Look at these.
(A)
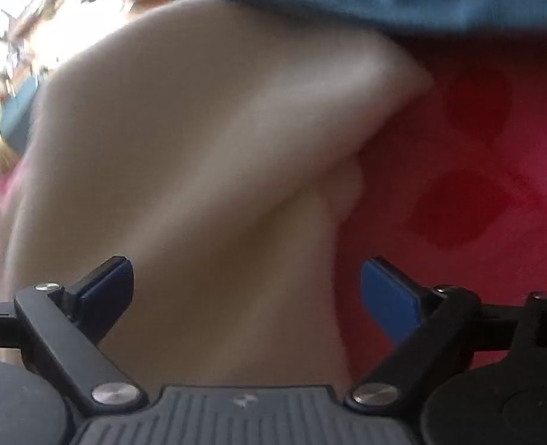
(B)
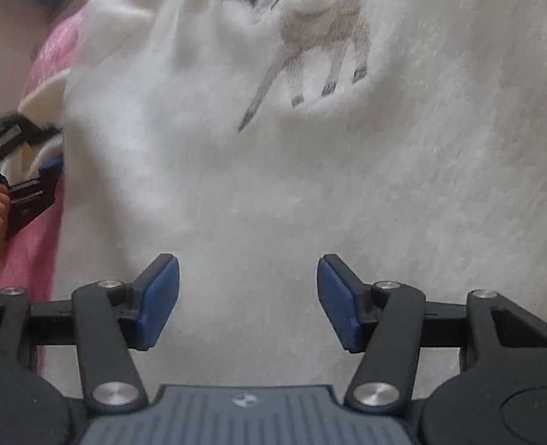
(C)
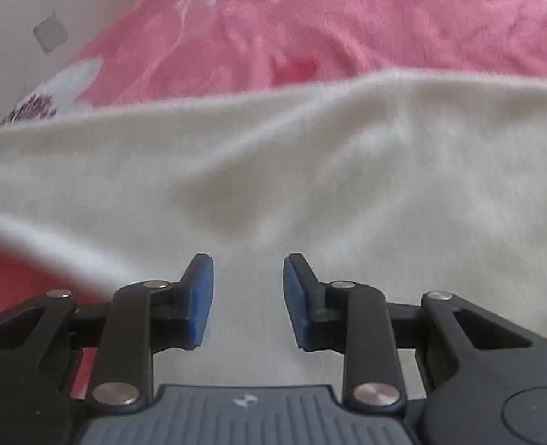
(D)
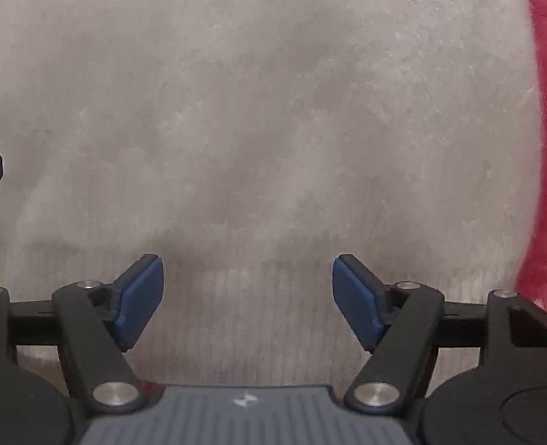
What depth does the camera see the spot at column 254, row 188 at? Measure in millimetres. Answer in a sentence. The depth at the spot at column 254, row 188 is 191 mm.
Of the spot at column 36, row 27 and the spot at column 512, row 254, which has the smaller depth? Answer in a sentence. Between the spot at column 36, row 27 and the spot at column 512, row 254, the one that comes first in depth is the spot at column 512, row 254.
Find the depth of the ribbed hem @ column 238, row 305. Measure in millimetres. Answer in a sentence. The depth at the ribbed hem @ column 238, row 305 is 186 mm.
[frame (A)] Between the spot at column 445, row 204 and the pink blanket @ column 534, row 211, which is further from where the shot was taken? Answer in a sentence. Ranking the pink blanket @ column 534, row 211 and the spot at column 445, row 204 by depth, the farther comes out as the spot at column 445, row 204.
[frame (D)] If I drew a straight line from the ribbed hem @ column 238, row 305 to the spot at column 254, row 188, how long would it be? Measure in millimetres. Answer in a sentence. The segment joining the ribbed hem @ column 238, row 305 and the spot at column 254, row 188 has a length of 51 mm.
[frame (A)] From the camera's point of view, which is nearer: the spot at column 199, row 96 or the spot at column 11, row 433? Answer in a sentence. Weighing the spot at column 199, row 96 against the spot at column 11, row 433 for camera distance, the nearer is the spot at column 11, row 433.
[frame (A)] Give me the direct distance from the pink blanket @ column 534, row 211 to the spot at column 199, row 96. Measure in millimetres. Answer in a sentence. distance from the pink blanket @ column 534, row 211 to the spot at column 199, row 96 is roughly 164 mm
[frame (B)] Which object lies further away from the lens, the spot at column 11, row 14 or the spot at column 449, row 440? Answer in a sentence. Of the spot at column 11, row 14 and the spot at column 449, row 440, the one farther from the camera is the spot at column 11, row 14.
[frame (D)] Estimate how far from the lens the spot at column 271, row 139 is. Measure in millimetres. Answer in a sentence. The z-distance from the camera to the spot at column 271, row 139 is 192 mm.
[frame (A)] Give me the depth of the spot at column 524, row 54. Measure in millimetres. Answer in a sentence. From the lens, the spot at column 524, row 54 is about 200 mm away.
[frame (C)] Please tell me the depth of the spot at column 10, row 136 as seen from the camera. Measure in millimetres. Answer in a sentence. The camera is separated from the spot at column 10, row 136 by 357 mm.
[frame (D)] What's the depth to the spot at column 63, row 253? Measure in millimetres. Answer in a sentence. Relative to the camera, the spot at column 63, row 253 sits at a depth of 201 mm.
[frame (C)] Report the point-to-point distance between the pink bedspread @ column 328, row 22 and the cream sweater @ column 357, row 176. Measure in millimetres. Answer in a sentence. The 3D distance between the pink bedspread @ column 328, row 22 and the cream sweater @ column 357, row 176 comes to 177 mm.
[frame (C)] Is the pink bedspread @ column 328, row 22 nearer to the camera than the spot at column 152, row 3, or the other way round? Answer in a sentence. Looking at the spot at column 152, row 3 and the pink bedspread @ column 328, row 22, what sits nearer the lens is the pink bedspread @ column 328, row 22.
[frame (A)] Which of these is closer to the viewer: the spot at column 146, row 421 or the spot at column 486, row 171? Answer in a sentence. Looking at the spot at column 146, row 421 and the spot at column 486, row 171, the camera sits closer to the spot at column 146, row 421.
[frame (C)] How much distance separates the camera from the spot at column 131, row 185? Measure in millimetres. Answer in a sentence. Seen from the camera, the spot at column 131, row 185 lies at a depth of 275 mm.
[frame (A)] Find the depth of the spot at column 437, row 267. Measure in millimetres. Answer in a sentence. The spot at column 437, row 267 appears at a camera distance of 196 mm.
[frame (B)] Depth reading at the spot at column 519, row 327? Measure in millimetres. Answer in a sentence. The spot at column 519, row 327 sits 79 mm from the camera.
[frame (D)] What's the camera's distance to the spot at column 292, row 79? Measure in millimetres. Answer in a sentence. Along the camera's viewing axis, the spot at column 292, row 79 is 194 mm out.
